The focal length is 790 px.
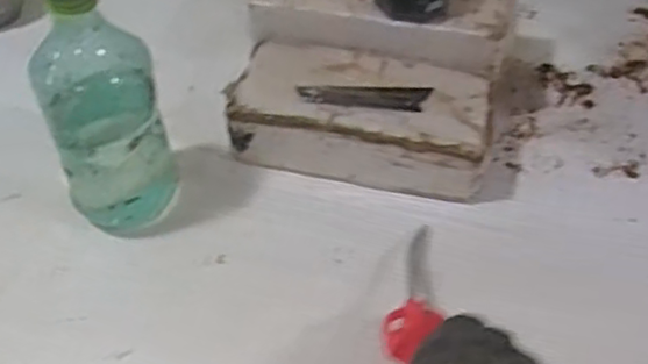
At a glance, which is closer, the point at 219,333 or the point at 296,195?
the point at 219,333

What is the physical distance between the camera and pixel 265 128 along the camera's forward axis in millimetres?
630

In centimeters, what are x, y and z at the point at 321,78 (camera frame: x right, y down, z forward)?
(-0.2, -8.5, 64.9)

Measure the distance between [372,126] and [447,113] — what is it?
60 mm

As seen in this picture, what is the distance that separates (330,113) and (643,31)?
374 millimetres

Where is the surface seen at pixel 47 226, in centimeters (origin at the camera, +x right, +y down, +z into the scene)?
(-21.3, 3.4, 61.8)

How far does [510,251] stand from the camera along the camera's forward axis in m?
0.596

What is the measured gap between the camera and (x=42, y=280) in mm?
586

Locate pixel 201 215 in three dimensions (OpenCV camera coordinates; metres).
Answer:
(-0.096, 0.026, 0.622)

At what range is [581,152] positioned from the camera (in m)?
0.673

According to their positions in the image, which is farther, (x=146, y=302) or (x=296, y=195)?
(x=296, y=195)

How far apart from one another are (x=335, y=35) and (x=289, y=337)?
0.852 ft

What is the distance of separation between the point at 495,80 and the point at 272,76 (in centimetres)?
18.5

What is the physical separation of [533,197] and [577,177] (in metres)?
0.047

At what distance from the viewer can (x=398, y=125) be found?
23.82 inches

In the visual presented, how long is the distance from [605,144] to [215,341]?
37.3 centimetres

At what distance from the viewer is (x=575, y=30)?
0.783 metres

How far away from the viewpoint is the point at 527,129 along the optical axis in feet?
2.271

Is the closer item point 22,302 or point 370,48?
point 22,302

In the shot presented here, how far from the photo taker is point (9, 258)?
599 millimetres

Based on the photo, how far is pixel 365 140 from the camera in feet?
1.976
